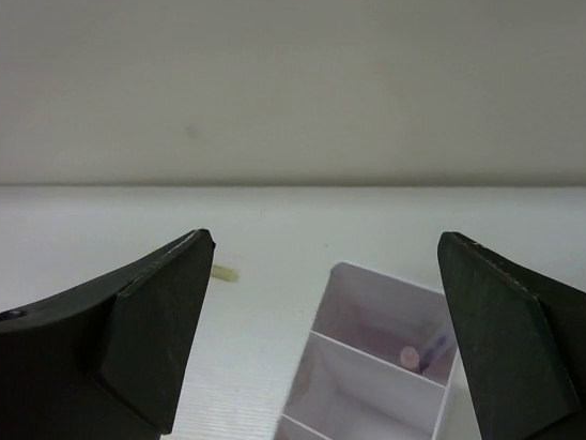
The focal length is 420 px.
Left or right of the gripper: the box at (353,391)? right
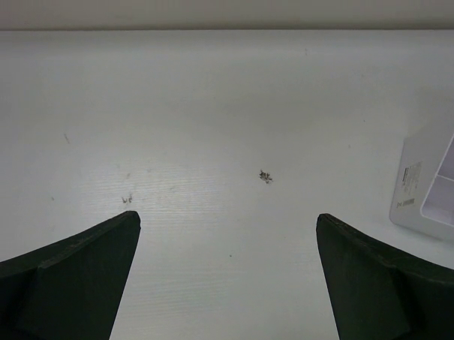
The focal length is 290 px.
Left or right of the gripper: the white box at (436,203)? right
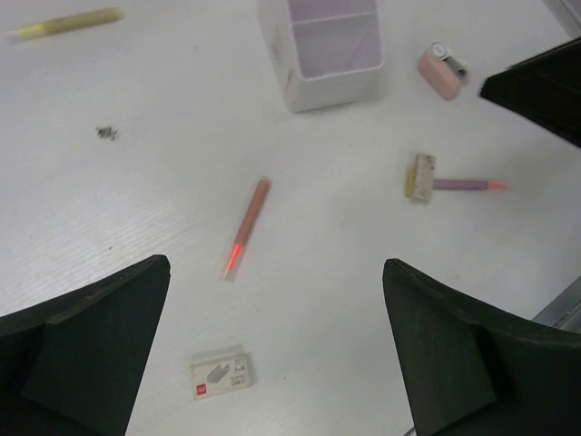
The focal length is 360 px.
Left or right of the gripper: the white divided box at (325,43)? right
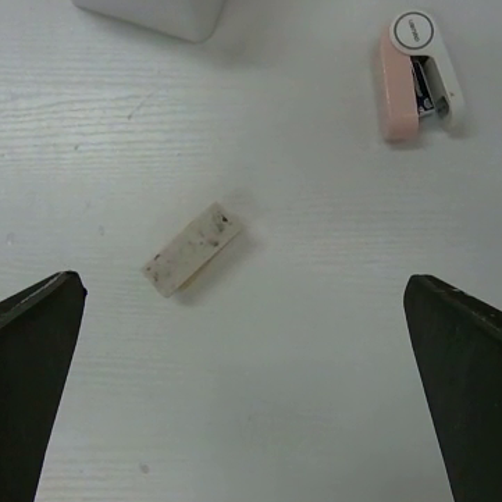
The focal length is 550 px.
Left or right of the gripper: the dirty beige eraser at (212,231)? left
